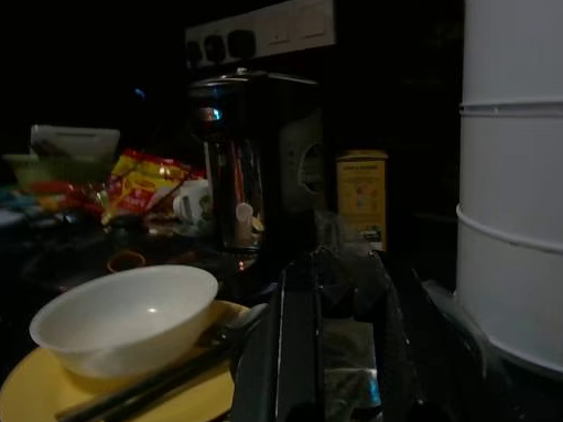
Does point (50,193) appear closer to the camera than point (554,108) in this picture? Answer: No.
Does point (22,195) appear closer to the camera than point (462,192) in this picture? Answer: No.
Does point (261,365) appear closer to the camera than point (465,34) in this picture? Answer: Yes.
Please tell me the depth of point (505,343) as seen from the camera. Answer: About 14.4 inches.
